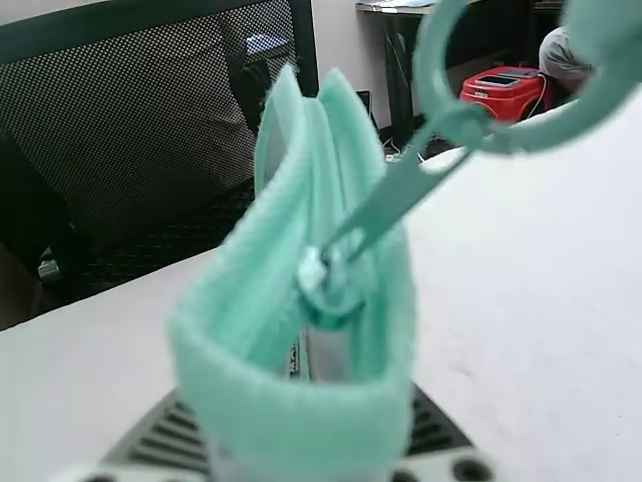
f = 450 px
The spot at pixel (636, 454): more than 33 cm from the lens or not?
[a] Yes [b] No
[b] No
